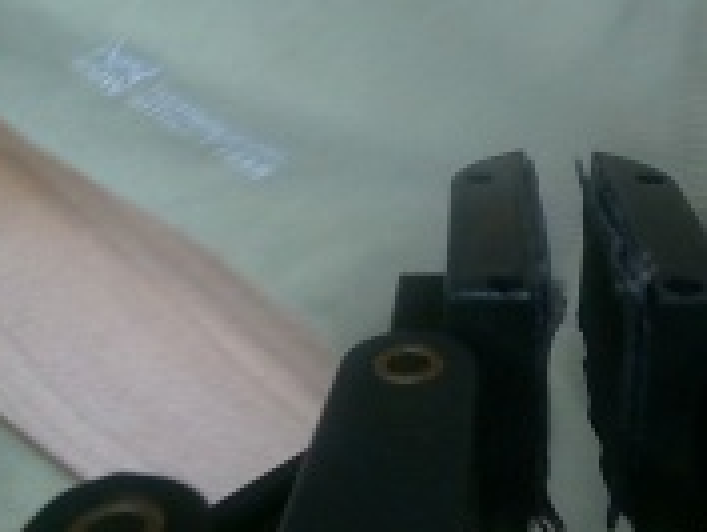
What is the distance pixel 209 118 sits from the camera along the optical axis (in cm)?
13.5

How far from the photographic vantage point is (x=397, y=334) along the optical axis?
0.258ft

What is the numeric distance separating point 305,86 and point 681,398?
0.260 ft

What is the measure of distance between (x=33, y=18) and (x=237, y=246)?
57 millimetres

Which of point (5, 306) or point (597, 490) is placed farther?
point (5, 306)

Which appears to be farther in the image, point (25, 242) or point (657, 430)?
point (25, 242)

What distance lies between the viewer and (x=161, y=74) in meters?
0.140

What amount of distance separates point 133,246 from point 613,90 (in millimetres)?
80

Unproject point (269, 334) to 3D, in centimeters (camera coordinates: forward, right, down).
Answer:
(13.4, -1.2, 1.0)

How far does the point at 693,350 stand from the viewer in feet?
0.242

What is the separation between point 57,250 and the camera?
0.149 m

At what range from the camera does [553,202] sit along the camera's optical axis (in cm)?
11.7

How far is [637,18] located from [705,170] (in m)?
0.027

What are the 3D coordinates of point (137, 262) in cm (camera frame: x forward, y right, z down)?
(14.5, -3.4, -0.1)

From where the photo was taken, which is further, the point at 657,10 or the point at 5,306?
the point at 5,306

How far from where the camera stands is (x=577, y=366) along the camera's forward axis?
106 mm

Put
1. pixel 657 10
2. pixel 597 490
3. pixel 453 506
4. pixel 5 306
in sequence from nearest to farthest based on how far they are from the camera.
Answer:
pixel 453 506
pixel 597 490
pixel 657 10
pixel 5 306

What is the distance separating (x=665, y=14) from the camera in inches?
4.82

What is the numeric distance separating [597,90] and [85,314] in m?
0.087

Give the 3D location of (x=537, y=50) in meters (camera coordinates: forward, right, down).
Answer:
(0.126, 0.028, -0.032)

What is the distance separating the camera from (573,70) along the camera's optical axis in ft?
0.405

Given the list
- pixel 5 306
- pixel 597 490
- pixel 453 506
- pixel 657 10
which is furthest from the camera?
pixel 5 306

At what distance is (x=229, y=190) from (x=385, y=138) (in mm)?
24
